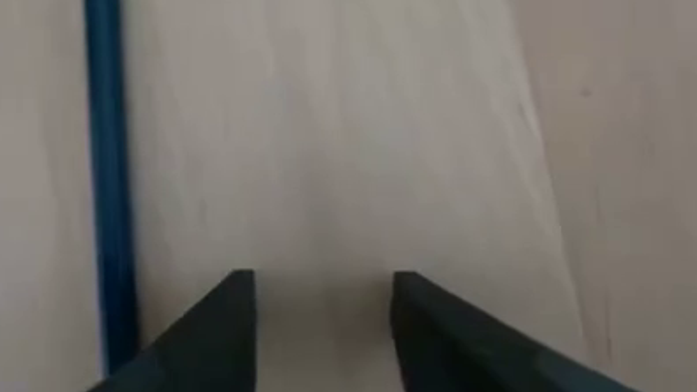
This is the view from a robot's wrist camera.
Tell me the distance from the viewpoint to the pencil at <110, 136>.
a: 20.2 cm
b: 5.5 cm
c: 10.5 cm
d: 38.8 cm
c

The spot at <249, 166>: more than 4 cm from the lens or not?
a: No
b: Yes
b

How far is the spot at <449, 168> from me, looking through this camera?
a: 6.2 cm
b: 38.0 cm
c: 11.3 cm
d: 20.7 cm
c

Report the point-to-point distance between the spot at <449, 168> and the pencil at <110, 136>.
a: 1.9 cm
b: 1.0 cm
c: 6.6 cm
d: 3.6 cm
c

How far away from the viewer does the spot at <66, 92> sit?
a: 10.6 cm
b: 19.8 cm
a

From this vantage point, how far off is the spot at <512, 117>?
a: 5.5 cm
b: 11.4 cm
b

distance from camera to the spot at <616, 269>?
a: 18.0 cm
b: 11.5 cm
b

